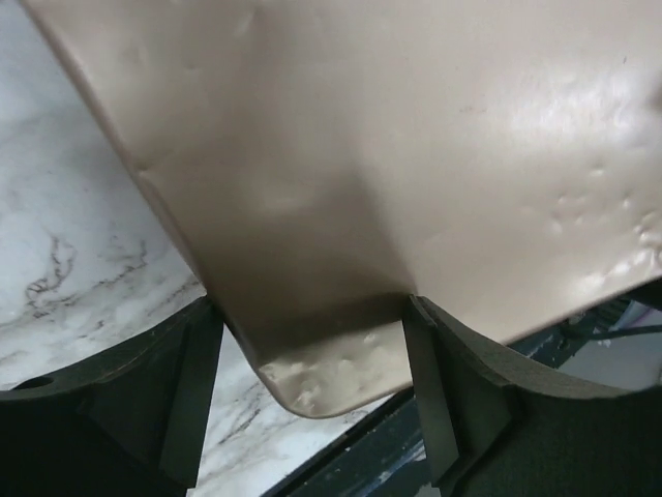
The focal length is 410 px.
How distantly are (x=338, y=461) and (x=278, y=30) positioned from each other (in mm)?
299

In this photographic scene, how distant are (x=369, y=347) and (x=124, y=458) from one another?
9.4 centimetres

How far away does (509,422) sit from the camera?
0.061 m

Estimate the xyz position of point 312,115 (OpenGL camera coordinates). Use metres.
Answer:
(-0.006, 0.040, -0.117)

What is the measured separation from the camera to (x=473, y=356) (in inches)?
3.43

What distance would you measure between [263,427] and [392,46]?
0.227 meters

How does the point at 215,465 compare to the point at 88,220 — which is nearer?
the point at 88,220

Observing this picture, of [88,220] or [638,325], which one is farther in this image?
[638,325]

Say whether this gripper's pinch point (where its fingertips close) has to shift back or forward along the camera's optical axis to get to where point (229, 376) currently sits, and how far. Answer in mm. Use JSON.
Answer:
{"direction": "forward", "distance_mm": 77}

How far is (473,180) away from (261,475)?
0.783ft

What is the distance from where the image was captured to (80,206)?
0.158 meters

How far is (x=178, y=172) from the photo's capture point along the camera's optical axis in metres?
0.112

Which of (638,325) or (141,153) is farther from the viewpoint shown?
(638,325)

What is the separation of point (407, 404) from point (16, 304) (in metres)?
0.273

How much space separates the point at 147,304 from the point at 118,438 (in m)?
0.124

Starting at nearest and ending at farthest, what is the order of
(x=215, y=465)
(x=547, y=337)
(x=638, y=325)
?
(x=215, y=465), (x=547, y=337), (x=638, y=325)

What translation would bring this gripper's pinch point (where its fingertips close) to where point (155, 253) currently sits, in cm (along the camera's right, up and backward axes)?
(-7.3, 1.9, -3.1)

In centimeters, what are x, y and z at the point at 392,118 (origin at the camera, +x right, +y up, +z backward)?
(1.8, 4.1, -12.4)

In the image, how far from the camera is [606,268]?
16.8 cm

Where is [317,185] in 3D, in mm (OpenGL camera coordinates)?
(-5, 21, -124)

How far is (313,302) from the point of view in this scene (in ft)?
0.455

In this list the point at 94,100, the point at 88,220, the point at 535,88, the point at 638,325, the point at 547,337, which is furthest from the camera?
the point at 638,325

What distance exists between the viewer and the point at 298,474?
0.957ft

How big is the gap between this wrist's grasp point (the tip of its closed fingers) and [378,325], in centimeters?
2.4

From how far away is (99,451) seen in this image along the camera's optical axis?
0.067m

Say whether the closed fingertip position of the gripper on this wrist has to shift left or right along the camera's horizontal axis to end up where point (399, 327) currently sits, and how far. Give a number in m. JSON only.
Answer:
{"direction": "right", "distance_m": 0.031}

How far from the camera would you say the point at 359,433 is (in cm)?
31.2
